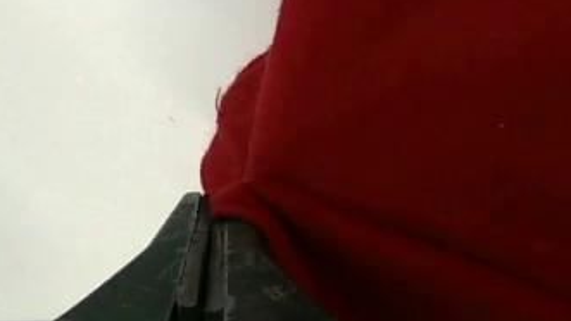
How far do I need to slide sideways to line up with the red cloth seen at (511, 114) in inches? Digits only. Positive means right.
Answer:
1.9
